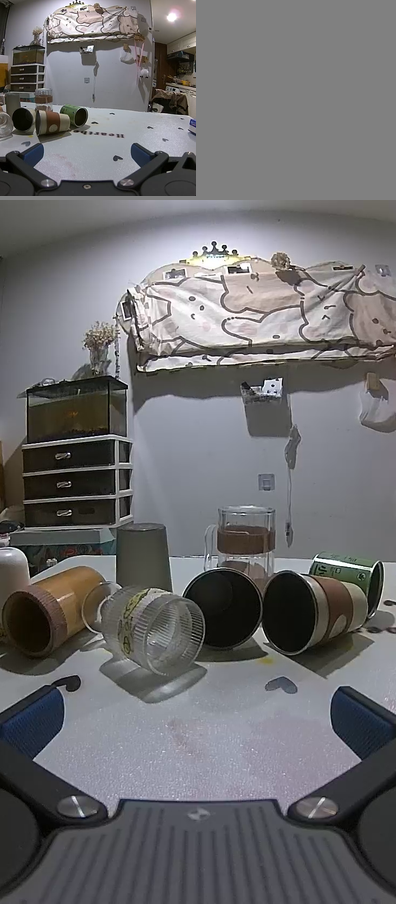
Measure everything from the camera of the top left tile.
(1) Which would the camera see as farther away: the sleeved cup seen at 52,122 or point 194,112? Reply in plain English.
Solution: point 194,112
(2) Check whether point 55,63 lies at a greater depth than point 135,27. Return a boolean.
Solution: True
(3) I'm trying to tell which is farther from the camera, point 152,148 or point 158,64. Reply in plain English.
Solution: I'd go with point 158,64.
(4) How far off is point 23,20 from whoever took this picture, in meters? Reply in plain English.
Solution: Close to 1.29 metres.
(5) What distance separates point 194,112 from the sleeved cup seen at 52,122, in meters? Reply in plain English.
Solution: It's about 2.28 metres.
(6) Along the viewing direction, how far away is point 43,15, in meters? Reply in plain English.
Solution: Looks like 1.27 metres.
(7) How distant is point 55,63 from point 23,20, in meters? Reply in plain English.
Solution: Somewhere around 0.77 metres.
